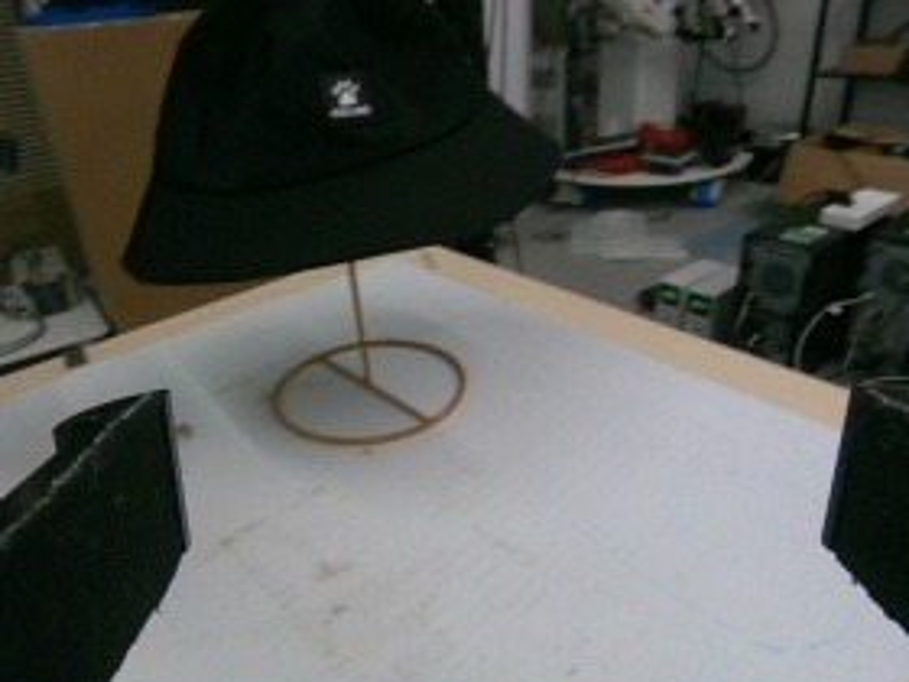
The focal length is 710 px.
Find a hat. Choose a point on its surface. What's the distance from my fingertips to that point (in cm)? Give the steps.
Where the fingertips would meet: pixel (484, 429), depth ≈ 11.2 cm
Hat: pixel (345, 154), depth ≈ 41.5 cm
Ahead = object depth - fingertip depth = 41.5 - 11.2 = 30.3 cm
Right of the fingertips ≈ -5.7 cm
Down from the fingertips ≈ -14.4 cm
Total distance = √(ahead² + right² + down²) = √(30.3² + (-5.7)² + (-14.4)²) = 34.0 cm
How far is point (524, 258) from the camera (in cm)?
264.1
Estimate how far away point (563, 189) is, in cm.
311.7
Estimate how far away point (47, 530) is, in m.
0.063
